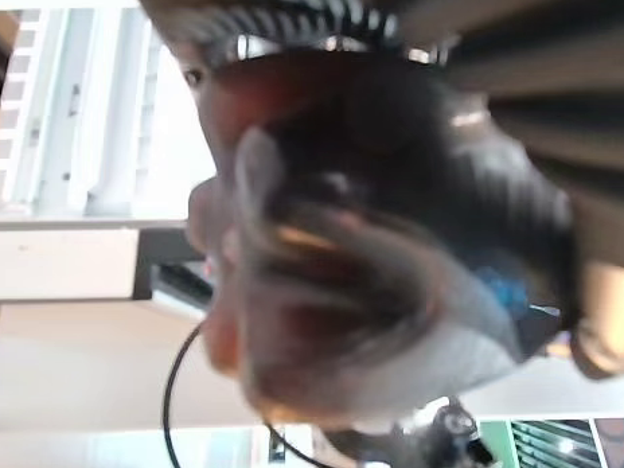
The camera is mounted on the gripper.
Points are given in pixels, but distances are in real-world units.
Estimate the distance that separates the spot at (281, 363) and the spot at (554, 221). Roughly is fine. Roughly 5 centimetres.
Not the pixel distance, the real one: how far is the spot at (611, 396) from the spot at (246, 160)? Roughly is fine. My estimate is 122 centimetres.
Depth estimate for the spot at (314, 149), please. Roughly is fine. Estimated at 6 centimetres.
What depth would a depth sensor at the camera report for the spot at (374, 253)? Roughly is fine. The spot at (374, 253) sits about 6 centimetres away.
